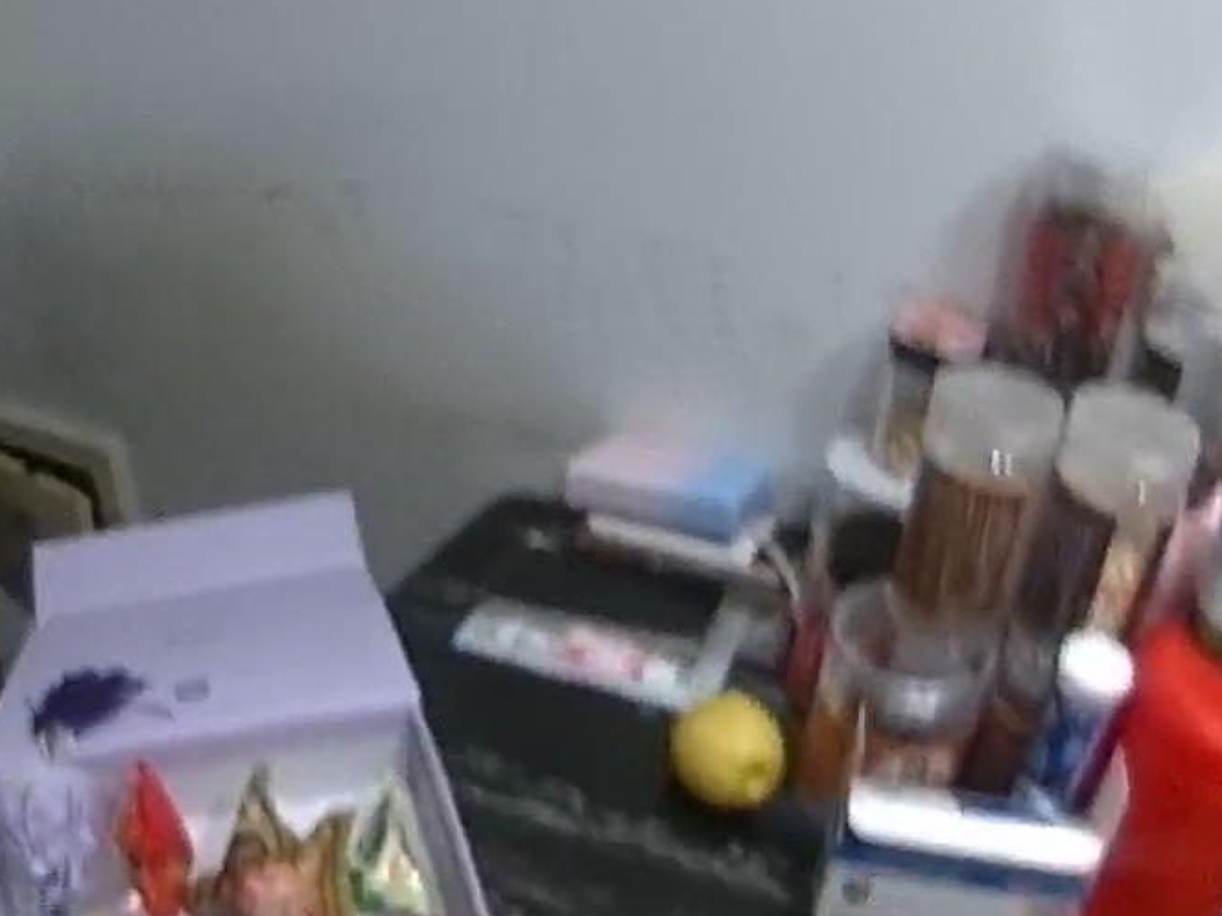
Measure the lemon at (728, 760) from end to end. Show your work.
Physical size ≈ 5.7 cm
Opposite edges: (728, 692), (728, 810)
Apparent size = 810 - 692 = 118 px
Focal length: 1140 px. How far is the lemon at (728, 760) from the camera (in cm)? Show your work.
Depth = focal length · physical size / apparent size = 1140 · 5.7 / 118 = 55.1 cm
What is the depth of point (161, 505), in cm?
105.6
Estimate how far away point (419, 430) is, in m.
0.830
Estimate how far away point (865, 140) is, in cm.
54.2
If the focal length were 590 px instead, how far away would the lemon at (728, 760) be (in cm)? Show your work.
Depth = focal length · physical size / apparent size = 590 · 5.7 / 118 = 28.5 cm
